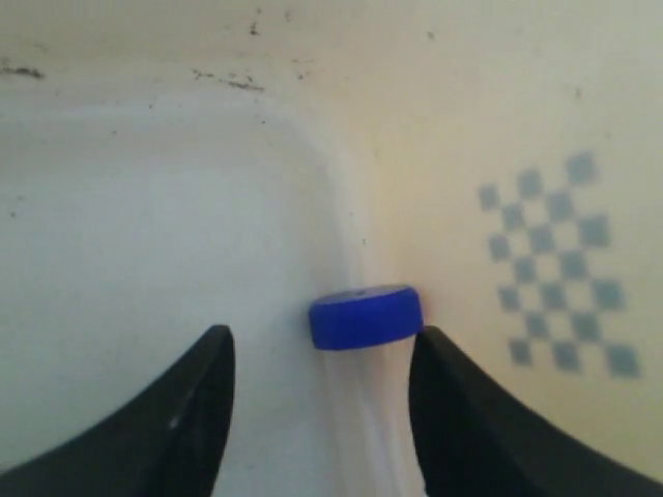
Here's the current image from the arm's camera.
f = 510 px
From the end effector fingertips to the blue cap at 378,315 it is 3 cm.
